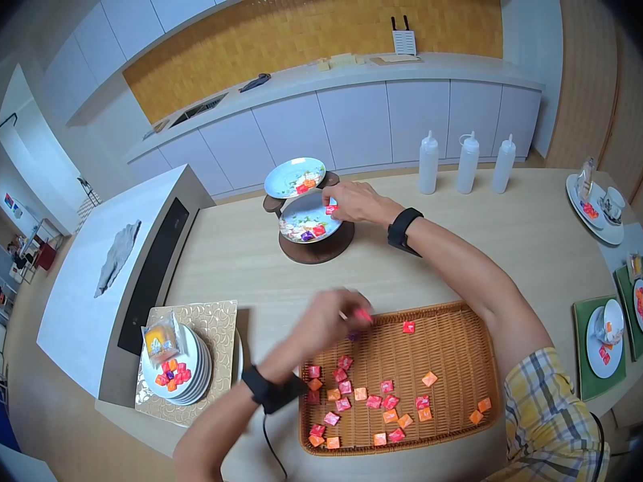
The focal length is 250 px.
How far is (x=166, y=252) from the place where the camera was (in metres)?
0.636

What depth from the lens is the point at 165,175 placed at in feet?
2.339

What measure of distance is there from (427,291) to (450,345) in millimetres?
127

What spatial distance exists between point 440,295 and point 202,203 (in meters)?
0.838

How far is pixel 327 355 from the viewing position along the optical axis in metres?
0.433

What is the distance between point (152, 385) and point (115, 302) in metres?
0.231

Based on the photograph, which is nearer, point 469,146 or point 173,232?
point 469,146

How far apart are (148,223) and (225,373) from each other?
1.618ft

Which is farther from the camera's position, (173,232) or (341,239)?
(173,232)

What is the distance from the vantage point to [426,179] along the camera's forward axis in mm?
595

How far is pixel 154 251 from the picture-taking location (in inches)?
22.94

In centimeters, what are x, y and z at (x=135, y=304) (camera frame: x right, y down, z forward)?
(-47.8, 16.3, 48.8)

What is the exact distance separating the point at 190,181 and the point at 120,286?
452 mm

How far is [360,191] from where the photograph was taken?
1.350ft

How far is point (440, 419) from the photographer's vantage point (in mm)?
309

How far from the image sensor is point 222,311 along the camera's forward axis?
497 mm

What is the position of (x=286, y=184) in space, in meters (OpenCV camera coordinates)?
(-0.082, -0.134, 0.571)

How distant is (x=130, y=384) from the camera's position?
0.385 m

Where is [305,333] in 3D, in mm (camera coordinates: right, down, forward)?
(-20, 113, 289)

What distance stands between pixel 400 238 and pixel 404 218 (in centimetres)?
2.9

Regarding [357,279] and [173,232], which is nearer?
[357,279]
